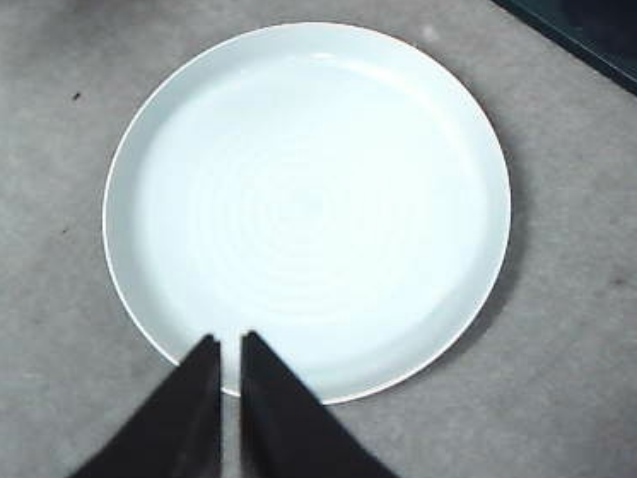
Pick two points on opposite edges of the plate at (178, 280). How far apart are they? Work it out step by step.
Actual size: about 18.6 cm
Edges: (106, 181), (508, 239)
Size in the image = sqrt((508 - 106)^2 + (239 - 181)^2) = 406 px
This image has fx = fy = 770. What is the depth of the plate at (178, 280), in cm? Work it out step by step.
Depth = focal length * actual size / size in the image = 770 * 18.6 / 406 = 35.3 cm
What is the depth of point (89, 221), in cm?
38.9
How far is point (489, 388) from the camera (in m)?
0.32
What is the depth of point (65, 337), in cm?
36.7
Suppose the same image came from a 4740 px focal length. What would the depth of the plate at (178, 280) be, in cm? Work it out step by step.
Depth = focal length * actual size / size in the image = 4740 * 18.6 / 406 = 217.2 cm
